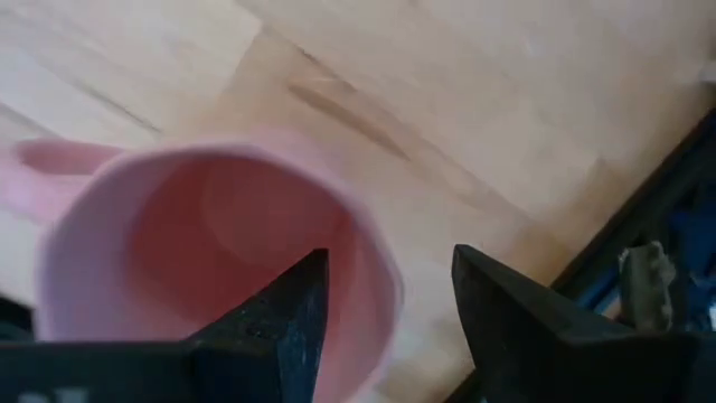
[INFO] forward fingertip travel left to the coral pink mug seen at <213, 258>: 66 mm
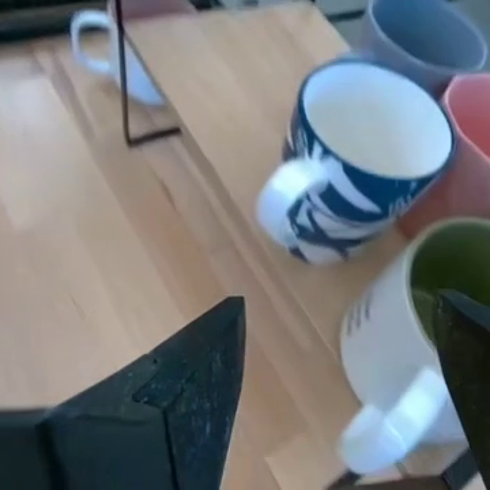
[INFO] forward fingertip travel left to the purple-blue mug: 252 mm
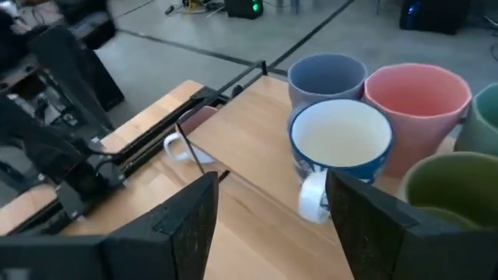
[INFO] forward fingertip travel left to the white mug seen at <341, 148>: 89 mm
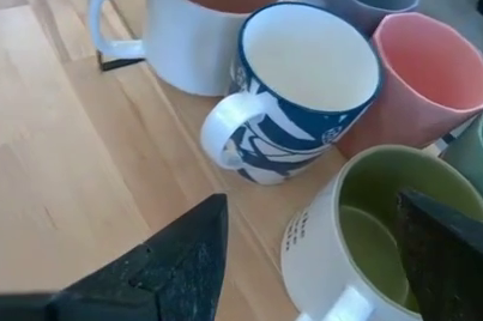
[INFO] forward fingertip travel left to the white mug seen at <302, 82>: 106 mm
